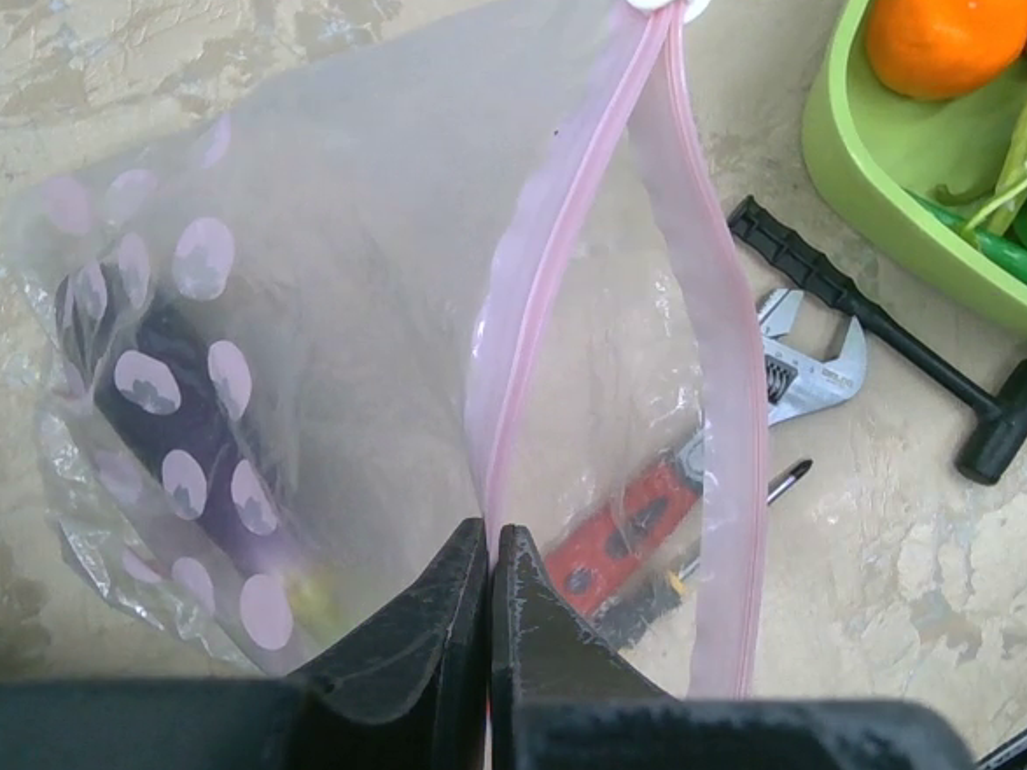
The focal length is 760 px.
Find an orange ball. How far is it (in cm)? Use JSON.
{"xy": [943, 32], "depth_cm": 36.7}
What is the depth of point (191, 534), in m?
0.369
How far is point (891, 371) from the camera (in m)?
0.417
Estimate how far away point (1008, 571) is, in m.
0.424
